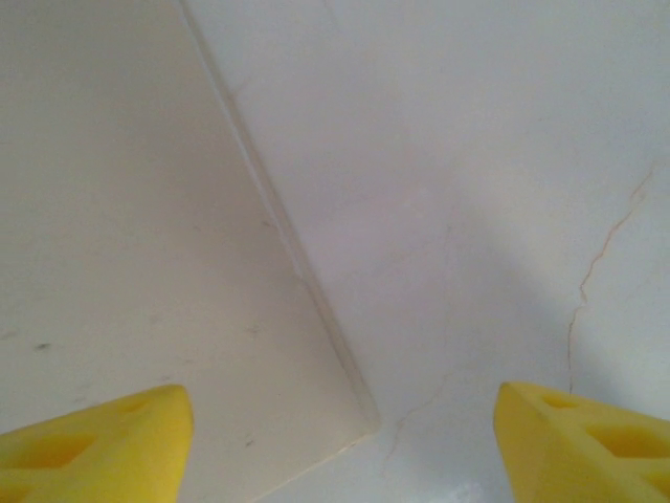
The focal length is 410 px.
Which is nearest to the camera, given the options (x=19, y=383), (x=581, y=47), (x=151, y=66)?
(x=19, y=383)

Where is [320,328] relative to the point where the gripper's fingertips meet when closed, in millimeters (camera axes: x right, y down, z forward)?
(-10, 9, 141)

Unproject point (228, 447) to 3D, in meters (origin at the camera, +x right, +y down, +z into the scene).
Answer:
(-0.057, 0.105, 0.218)

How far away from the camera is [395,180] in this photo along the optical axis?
9.99 inches

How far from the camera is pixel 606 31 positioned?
29.0 cm

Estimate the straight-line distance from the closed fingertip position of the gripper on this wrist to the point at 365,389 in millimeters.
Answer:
146

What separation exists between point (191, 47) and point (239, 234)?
122 millimetres

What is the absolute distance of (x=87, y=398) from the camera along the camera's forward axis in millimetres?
214

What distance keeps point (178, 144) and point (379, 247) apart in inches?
5.25

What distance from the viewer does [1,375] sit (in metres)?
0.211

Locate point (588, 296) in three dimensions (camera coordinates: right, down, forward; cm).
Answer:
(16.0, 2.8, 25.7)

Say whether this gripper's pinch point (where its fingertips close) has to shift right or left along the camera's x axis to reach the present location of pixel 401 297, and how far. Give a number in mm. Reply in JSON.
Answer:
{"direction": "right", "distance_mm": 37}

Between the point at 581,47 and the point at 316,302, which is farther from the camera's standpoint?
the point at 581,47

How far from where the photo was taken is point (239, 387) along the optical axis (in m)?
0.224

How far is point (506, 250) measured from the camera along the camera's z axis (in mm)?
255

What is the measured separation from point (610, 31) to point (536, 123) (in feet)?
0.317

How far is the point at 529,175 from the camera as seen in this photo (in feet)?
0.870

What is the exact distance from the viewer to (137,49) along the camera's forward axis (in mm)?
248

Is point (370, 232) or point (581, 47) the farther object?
point (581, 47)

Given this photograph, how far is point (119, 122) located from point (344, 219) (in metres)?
0.144

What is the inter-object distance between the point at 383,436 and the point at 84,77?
0.892 feet

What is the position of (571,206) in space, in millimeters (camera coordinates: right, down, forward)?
(153, -29, 265)

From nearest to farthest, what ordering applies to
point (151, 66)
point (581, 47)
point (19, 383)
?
point (19, 383) < point (151, 66) < point (581, 47)

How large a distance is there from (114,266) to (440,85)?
0.745ft

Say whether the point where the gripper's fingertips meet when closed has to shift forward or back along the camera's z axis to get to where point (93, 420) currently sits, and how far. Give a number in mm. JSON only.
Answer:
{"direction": "back", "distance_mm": 20}

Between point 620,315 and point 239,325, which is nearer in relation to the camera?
point 239,325

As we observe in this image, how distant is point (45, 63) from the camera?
0.240m
